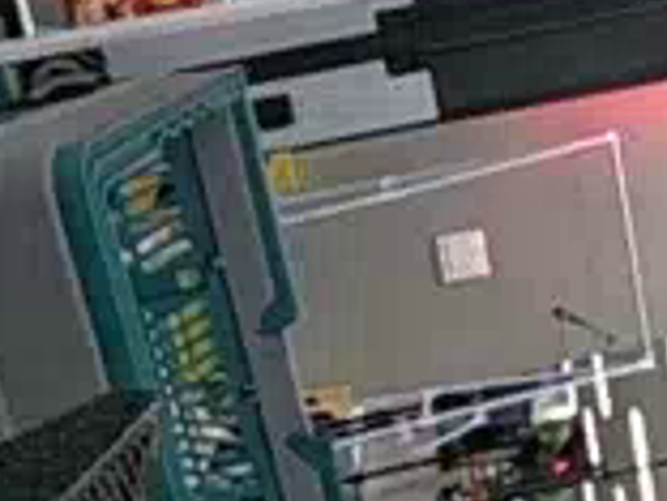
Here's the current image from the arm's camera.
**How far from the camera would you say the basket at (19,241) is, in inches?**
13.3 inches

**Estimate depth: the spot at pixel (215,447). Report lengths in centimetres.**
67.7 centimetres

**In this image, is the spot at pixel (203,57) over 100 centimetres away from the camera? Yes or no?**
yes

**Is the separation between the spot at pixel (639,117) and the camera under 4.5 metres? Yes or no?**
yes

